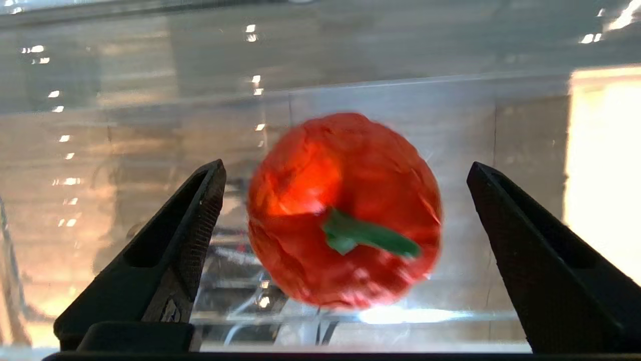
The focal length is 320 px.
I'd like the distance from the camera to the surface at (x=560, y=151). It's about 987 mm away.
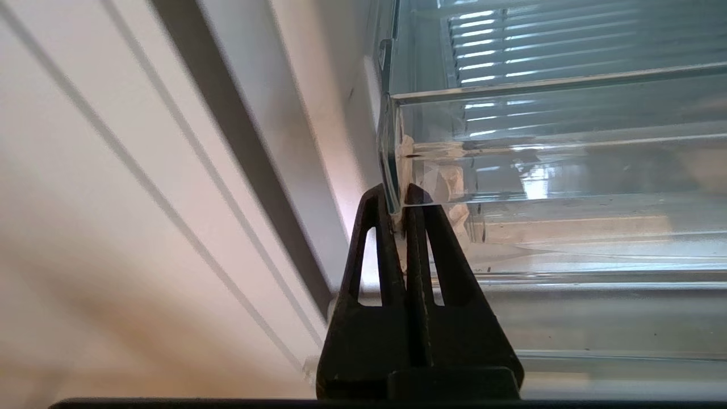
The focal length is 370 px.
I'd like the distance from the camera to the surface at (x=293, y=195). It's about 274 mm away.
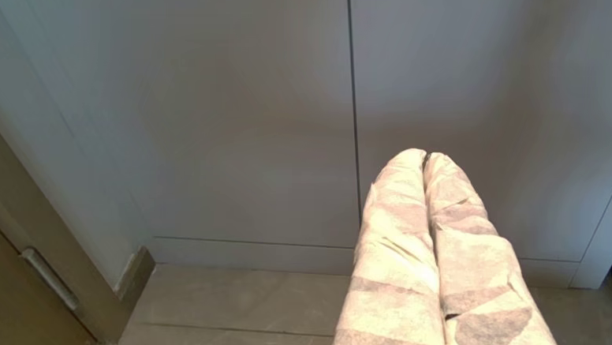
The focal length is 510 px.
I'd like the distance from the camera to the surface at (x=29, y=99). It's about 841 mm away.
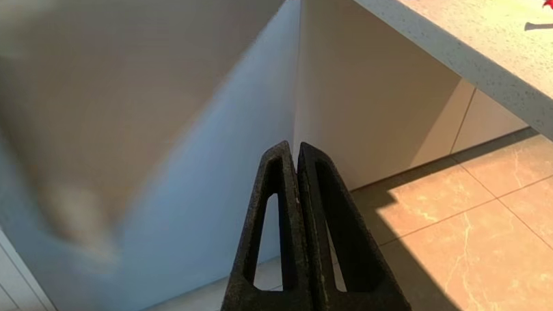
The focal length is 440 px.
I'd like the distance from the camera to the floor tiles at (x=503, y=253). It's about 1407 mm away.
